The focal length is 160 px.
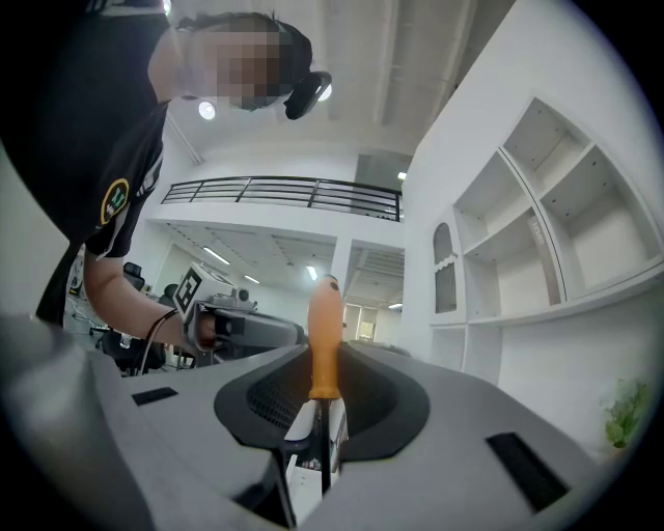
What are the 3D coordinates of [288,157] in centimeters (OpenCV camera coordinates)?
(-103.0, -268.2, 331.1)

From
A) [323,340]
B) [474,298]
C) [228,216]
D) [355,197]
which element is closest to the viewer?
[323,340]

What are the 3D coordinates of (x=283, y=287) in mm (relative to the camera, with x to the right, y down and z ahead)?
(-1893, 842, 6090)

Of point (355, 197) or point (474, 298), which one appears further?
point (355, 197)

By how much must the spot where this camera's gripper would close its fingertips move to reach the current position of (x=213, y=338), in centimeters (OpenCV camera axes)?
(-15.9, 4.8, 7.3)

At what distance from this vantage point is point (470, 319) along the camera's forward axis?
516 mm

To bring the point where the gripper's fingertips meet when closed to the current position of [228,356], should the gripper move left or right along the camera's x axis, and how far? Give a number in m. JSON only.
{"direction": "left", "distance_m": 0.138}

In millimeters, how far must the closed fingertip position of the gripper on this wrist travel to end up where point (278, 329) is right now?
77

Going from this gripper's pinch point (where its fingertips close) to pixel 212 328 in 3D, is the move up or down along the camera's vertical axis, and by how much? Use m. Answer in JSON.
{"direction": "down", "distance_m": 0.033}

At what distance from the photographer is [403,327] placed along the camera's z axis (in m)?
1.674

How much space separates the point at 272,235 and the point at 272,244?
0.284 meters

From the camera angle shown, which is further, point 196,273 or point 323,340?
point 196,273

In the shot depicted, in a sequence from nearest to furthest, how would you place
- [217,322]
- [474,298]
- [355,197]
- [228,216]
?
[217,322], [474,298], [228,216], [355,197]

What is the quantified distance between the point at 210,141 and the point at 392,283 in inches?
256.21

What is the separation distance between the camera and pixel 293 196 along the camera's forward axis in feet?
8.794

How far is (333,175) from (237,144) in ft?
9.754

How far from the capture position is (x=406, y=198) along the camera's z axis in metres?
2.363

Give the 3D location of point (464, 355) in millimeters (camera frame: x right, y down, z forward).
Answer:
(540, 359, 472)

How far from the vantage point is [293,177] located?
2.794 meters

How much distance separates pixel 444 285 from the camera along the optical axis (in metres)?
0.738

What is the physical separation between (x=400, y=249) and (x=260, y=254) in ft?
10.901

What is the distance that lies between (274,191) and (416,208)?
2.462 metres

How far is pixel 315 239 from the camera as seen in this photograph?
2.358 meters

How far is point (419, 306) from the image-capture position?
141.3 cm

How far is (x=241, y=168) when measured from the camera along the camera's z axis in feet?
10.534

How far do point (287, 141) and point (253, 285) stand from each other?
5.456 metres

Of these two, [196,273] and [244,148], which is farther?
[244,148]
